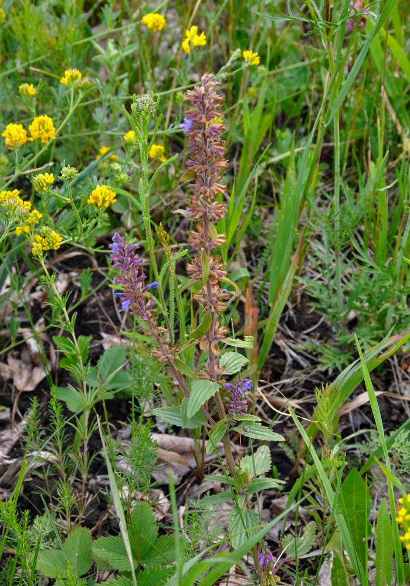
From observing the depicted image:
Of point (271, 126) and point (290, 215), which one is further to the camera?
point (271, 126)

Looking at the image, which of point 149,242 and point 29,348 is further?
point 29,348

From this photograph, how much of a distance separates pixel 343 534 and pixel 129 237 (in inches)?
54.8

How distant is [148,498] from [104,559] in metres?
0.25

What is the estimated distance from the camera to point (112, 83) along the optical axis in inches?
106

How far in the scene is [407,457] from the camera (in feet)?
6.00

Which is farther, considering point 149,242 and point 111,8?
point 111,8

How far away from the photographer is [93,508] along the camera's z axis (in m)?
2.01

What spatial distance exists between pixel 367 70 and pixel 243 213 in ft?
4.69

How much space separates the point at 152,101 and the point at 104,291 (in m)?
1.38

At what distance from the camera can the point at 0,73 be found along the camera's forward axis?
2836 millimetres

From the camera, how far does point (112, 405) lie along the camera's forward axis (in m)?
2.29

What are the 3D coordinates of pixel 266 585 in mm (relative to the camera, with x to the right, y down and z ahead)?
(196, 934, 1582)

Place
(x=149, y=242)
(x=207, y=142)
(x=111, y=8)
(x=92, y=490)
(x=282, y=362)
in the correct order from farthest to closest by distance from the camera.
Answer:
(x=111, y=8)
(x=282, y=362)
(x=92, y=490)
(x=149, y=242)
(x=207, y=142)

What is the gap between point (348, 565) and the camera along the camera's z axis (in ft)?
5.43

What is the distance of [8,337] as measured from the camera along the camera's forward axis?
99.8 inches

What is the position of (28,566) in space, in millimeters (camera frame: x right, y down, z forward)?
(-536, 830, 1507)

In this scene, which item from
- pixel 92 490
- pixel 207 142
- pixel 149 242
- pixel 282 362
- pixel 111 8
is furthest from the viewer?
pixel 111 8

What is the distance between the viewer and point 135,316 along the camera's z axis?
1557 mm

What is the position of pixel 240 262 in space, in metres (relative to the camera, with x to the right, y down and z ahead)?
(0.19, -0.16, 2.59)

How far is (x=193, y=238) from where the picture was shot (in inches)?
54.5

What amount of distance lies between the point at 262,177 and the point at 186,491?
1670 millimetres

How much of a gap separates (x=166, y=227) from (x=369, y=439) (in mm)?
1566
